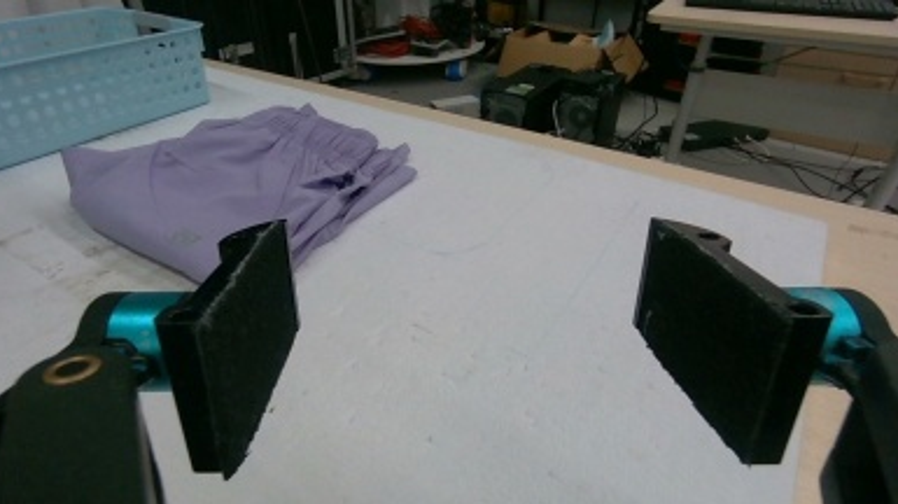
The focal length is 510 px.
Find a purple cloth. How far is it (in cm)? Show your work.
Pixel: (271, 166)
Opposite edges: (92, 225), (405, 162)
Size in the image = √((405 - 92)² + (225 - 162)²) = 319 px
Physical size ≈ 23.8 cm
Depth = focal length × physical size / size in the image = 510 × 23.8 / 319 = 38.1 cm
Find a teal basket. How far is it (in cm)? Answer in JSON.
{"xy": [47, 80], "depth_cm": 44.9}
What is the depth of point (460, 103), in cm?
219.6
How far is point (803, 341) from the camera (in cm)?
7.1
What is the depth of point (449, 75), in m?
2.93
